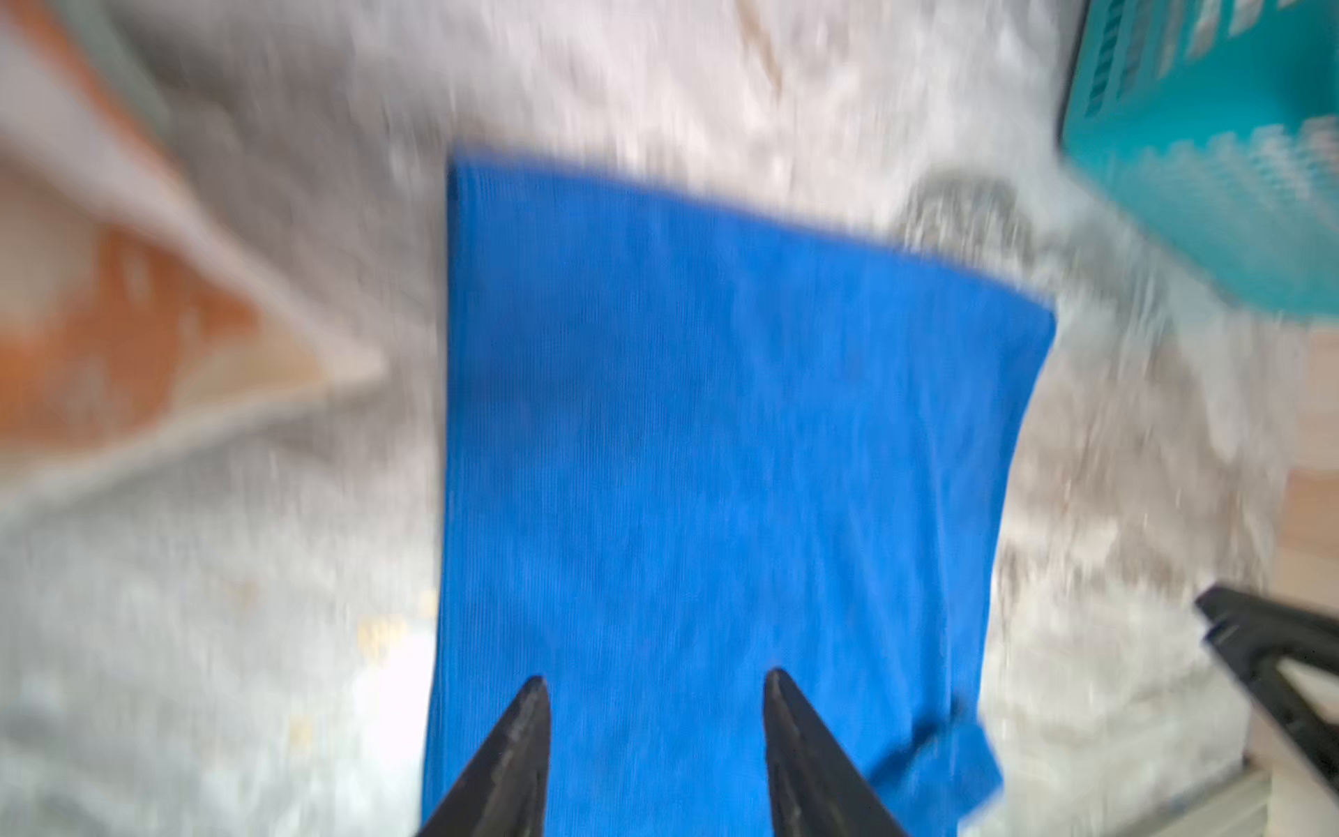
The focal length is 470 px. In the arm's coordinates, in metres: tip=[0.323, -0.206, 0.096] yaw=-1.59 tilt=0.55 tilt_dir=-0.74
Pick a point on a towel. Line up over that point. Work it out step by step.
Towel: at (736, 396)
Where the gripper would land: (564, 566)
Error right in the picture: about 0.070 m
Error up in the picture: about 0.057 m
Picture right, in the arm's axes = (cos(yaw), sin(yaw)) = (cos(-1.59), sin(-1.59)) = (-0.019, -1.000)
Picture up, in the arm's axes = (-sin(yaw), cos(yaw)) = (1.000, -0.019)
Move = error right * picture right + error up * picture up = 0.070 * (-0.019, -1.000) + 0.057 * (1.000, -0.019) = (0.056, -0.071) m
Target = tip + move = (0.323, -0.206) + (0.056, -0.071) = (0.379, -0.277) m
Length of the move = sqrt(0.056^2 + (-0.071)^2) = 0.090 m
Lined up before moving (within 0.02 m)? 0.090 >= 0.02, so no
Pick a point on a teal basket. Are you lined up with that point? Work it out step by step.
Teal basket: at (1201, 123)
Where the gripper would land: (564, 566)
Error right in the picture: about 0.272 m
Error up in the picture: about 0.169 m
Picture right, in the arm's axes = (cos(yaw), sin(yaw)) = (cos(-1.59), sin(-1.59)) = (-0.019, -1.000)
Picture up, in the arm's axes = (-sin(yaw), cos(yaw)) = (1.000, -0.019)
Move = error right * picture right + error up * picture up = 0.272 * (-0.019, -1.000) + 0.169 * (1.000, -0.019) = (0.164, -0.275) m
Target = tip + move = (0.323, -0.206) + (0.164, -0.275) = (0.487, -0.481) m
Length of the move = sqrt(0.164^2 + (-0.275)^2) = 0.320 m
Lined up (within 0.02 m)? 0.320 >= 0.02, so no
